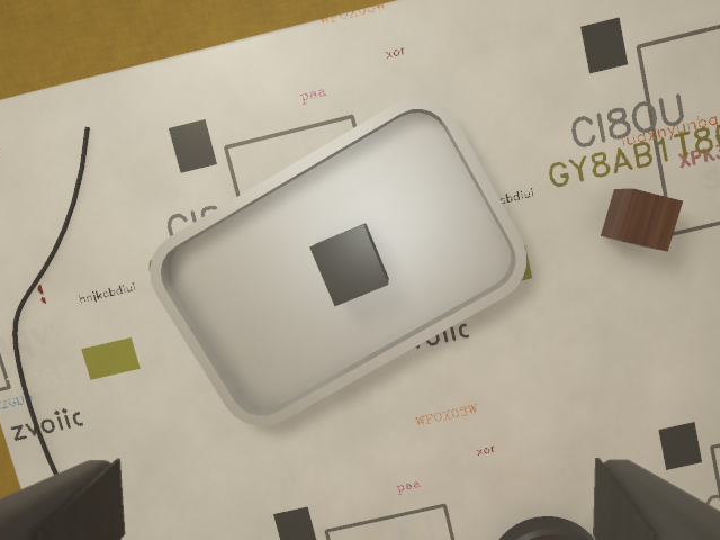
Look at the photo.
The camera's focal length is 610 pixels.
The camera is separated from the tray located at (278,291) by 444 millimetres.
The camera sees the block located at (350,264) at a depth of 405 millimetres.
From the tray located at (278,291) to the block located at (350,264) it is 69 millimetres.
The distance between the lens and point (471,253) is 433 millimetres.
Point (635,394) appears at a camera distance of 441 millimetres.
